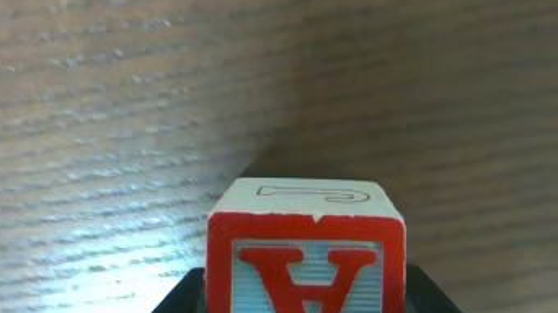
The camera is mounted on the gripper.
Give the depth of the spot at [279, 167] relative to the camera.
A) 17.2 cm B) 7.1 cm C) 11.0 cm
C
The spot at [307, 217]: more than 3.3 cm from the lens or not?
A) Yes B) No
A
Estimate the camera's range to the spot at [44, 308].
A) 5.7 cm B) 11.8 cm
B
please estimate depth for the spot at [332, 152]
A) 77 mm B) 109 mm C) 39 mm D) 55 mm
B
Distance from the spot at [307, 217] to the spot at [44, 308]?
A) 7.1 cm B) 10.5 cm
A
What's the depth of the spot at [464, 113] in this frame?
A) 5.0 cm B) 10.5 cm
B
